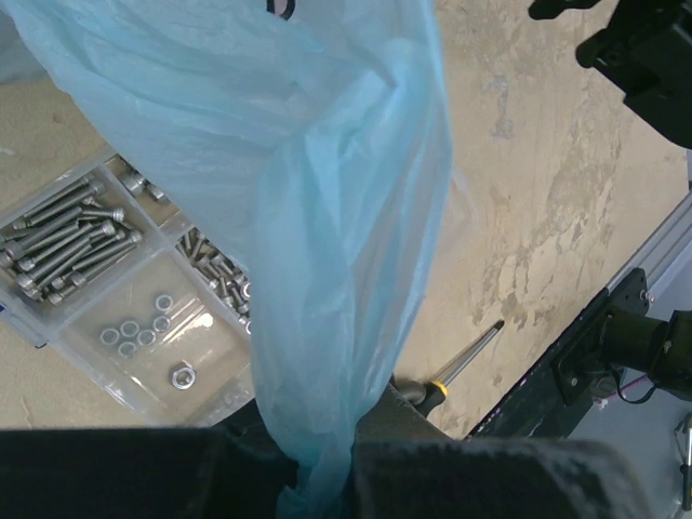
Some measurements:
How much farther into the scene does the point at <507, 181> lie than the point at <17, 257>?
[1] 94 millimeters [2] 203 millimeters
[2] 203 millimeters
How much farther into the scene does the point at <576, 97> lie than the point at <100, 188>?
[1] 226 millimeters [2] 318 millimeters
[1] 226 millimeters
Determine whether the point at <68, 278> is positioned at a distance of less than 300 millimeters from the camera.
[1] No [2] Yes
[2] Yes
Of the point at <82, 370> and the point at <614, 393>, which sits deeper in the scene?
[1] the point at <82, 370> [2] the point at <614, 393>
[2] the point at <614, 393>
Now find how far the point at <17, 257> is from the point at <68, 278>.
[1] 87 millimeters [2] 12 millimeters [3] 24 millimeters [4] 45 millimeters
[3] 24 millimeters
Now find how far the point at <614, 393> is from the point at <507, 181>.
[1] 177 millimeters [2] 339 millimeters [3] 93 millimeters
[2] 339 millimeters
